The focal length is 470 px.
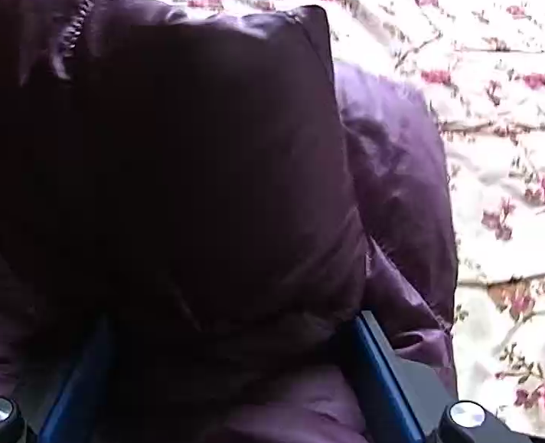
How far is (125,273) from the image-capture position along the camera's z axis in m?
0.109

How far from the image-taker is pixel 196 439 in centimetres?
10.1

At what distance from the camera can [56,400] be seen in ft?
0.254

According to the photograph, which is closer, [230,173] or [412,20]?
[230,173]

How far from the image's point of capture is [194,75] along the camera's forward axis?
9.0cm

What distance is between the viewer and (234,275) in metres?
0.103

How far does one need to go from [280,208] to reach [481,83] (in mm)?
259

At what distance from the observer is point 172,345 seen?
10.9 centimetres

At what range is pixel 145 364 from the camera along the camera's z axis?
0.362 ft

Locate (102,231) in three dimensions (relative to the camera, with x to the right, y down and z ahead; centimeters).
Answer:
(-4.0, 0.3, 10.7)

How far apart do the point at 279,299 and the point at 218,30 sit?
5.8 centimetres

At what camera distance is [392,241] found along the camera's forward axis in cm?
12.8

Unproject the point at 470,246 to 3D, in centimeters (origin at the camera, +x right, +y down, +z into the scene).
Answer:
(9.5, 1.2, 21.4)

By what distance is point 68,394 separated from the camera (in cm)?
8.0

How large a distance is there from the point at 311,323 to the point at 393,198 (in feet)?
0.142

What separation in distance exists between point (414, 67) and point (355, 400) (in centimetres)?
25.1

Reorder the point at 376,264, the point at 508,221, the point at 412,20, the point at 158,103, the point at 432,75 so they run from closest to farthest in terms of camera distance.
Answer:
the point at 158,103, the point at 376,264, the point at 508,221, the point at 432,75, the point at 412,20

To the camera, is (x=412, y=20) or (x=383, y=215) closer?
(x=383, y=215)

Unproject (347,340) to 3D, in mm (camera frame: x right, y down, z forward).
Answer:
(19, 29, 113)

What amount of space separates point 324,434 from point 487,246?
0.511 ft

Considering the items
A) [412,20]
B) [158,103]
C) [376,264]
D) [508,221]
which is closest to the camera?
[158,103]

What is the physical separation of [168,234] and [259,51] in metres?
0.044

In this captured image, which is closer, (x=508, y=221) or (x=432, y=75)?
(x=508, y=221)
